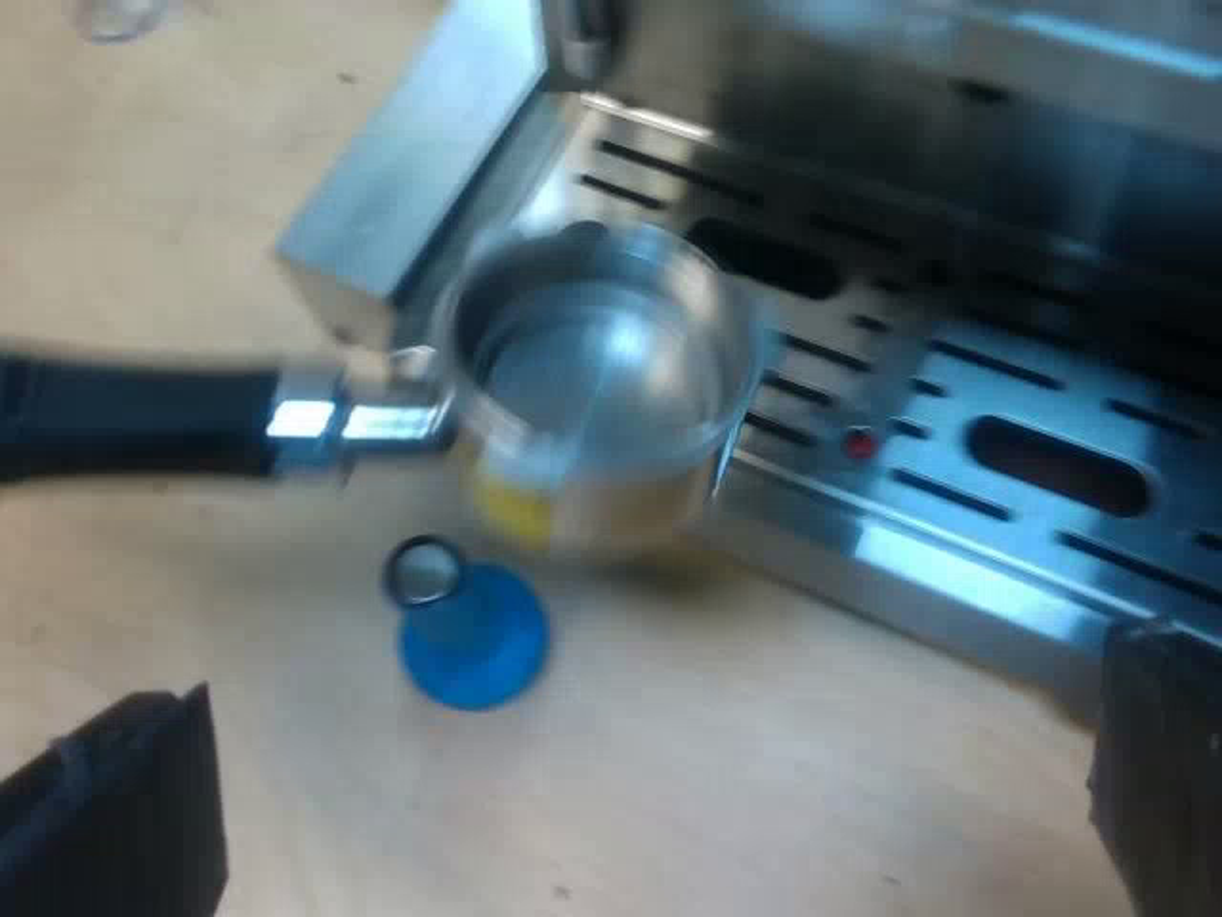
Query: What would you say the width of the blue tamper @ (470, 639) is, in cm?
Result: 4.8 centimetres
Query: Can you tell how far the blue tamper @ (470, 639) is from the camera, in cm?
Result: 36.1 centimetres
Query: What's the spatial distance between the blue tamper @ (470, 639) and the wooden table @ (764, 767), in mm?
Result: 102 millimetres
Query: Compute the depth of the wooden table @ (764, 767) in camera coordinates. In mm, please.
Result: 372 millimetres
